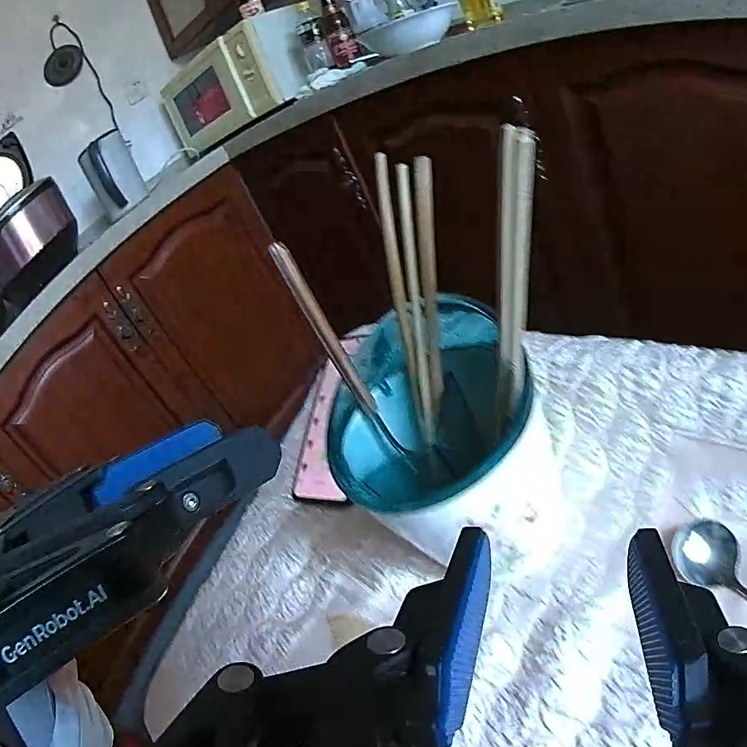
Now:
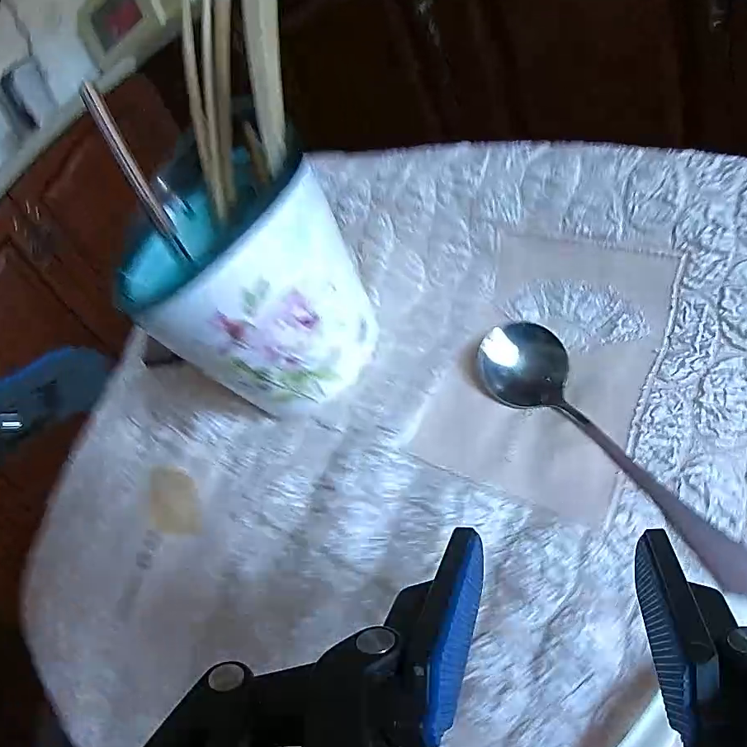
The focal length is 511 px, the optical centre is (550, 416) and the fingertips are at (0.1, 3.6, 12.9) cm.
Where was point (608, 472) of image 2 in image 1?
out of view
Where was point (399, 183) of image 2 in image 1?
[579, 375]
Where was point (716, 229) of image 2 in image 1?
out of view
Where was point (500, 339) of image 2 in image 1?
[695, 539]
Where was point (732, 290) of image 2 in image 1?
out of view
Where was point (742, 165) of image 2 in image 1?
out of view
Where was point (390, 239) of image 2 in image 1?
[571, 427]
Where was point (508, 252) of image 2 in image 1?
[685, 453]
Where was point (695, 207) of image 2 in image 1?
out of view
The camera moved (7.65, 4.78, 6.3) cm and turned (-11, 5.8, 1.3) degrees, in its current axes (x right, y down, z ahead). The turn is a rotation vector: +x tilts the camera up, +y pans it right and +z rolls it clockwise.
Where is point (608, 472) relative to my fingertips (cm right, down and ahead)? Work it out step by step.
Match in image 1: out of view, so can't triangulate
Estimated depth: about 21.1 cm
Right of the camera = (x - centre x) * depth / focal length = (608 - 550) * 21.1 / 511 = 2.4 cm
Down from the camera = (y - centre y) * depth / focal length = (472 - 416) * 21.1 / 511 = 2.3 cm
From the fingertips = (right, down, depth) - fingertips = (2.4, 2.3, 21.1) - (0.1, 3.6, 12.9) = (2.3, -1.3, 8.2) cm
Between the fingers? no
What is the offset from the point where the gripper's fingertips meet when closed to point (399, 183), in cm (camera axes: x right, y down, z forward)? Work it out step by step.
Match in image 1: (579, 375)
Lens distortion: too large to triangulate
Estimated depth: about 28.5 cm
Right of the camera: about -9.4 cm
Down from the camera: about -14.6 cm
From the fingertips = (right, down, depth) - fingertips = (-9.4, -14.6, 28.5) - (0.1, 3.6, 12.9) = (-9.5, -18.2, 15.6) cm
Between the fingers? no
